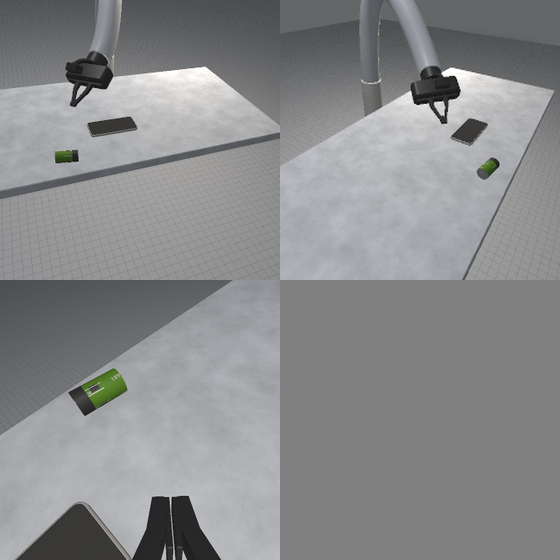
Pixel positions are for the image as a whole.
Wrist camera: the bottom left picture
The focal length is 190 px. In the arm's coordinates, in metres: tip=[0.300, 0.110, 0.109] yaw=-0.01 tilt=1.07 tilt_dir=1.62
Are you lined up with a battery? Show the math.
Battery: pixel (98, 391)
Where the gripper would land if it went straight down: (176, 526)
Error right in the image ≈ -0.078 m
Error up in the image ≈ 0.136 m
Image right, in the arm's axes = (cos(yaw), sin(yaw)) = (cos(-0.01), sin(-0.01)) = (1.000, -0.010)
Image up, in the arm's axes = (-sin(yaw), cos(yaw)) = (0.010, 1.000)
Move = error right × image right + error up × image up = -0.078 × (1.000, -0.010) + 0.136 × (0.010, 1.000) = (-0.077, 0.137) m
New position = tip + move = (0.300, 0.110) + (-0.077, 0.137) = (0.223, 0.247) m
Distance to move = √((-0.077)² + 0.137²) = 0.157 m
Lined up (within 0.02 m)? 0.157 ≥ 0.02, so no
